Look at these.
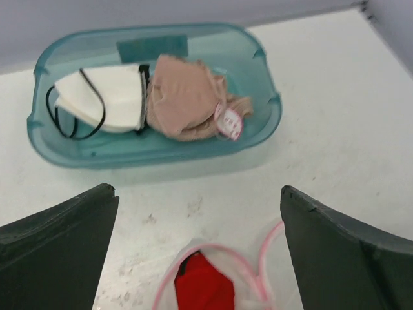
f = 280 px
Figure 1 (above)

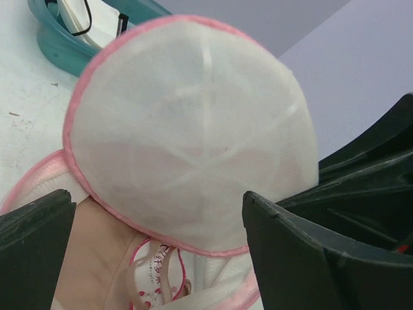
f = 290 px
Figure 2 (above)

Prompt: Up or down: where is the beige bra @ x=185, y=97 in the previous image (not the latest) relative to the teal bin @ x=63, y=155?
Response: up

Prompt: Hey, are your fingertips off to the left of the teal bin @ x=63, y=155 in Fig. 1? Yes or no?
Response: no

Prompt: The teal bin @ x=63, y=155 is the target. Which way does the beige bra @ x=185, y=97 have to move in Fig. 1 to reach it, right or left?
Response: left

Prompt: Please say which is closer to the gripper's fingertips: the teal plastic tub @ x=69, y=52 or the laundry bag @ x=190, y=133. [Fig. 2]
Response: the laundry bag

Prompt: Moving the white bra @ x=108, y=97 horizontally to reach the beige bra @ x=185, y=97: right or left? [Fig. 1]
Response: right

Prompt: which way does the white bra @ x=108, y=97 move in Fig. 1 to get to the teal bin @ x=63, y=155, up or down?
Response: down

